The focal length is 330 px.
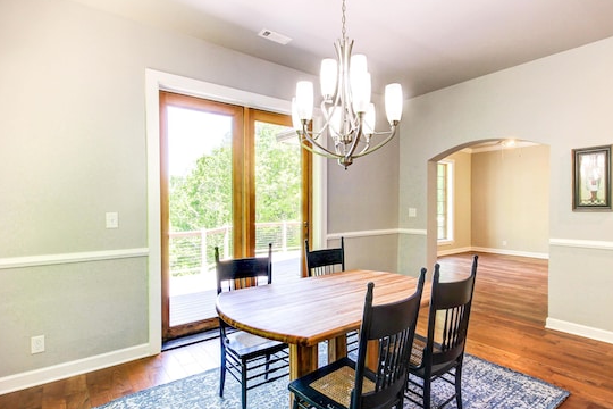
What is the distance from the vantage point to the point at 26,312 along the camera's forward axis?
242 centimetres

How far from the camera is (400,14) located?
2.64 metres

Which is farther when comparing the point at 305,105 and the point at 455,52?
the point at 455,52

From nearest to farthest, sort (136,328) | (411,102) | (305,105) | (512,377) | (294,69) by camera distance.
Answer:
(305,105) → (512,377) → (136,328) → (294,69) → (411,102)

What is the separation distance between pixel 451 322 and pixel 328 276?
3.40 ft

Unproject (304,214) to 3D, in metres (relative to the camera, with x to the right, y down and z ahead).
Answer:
(-0.02, 0.12, 4.05)

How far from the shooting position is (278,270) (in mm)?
3943

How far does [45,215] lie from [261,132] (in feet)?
6.90

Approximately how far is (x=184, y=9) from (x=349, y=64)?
1.52m

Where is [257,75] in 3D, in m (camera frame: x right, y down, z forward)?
(-0.53, -1.39, 3.56)

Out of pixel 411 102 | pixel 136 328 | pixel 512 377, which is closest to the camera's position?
pixel 512 377

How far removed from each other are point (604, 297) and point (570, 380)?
47.4 inches

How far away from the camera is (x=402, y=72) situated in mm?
3846

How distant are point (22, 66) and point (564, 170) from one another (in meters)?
4.90

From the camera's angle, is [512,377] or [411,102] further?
[411,102]

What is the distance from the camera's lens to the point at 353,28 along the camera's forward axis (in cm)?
287

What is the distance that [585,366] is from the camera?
8.51 feet

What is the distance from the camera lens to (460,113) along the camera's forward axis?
4.23 meters

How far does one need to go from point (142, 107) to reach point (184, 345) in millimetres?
2210

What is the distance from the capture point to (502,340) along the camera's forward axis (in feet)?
10.2

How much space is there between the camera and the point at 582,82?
3.21m

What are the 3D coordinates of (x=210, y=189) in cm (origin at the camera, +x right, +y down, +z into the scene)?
(-99, -16, 339)

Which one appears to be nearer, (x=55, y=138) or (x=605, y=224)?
(x=55, y=138)
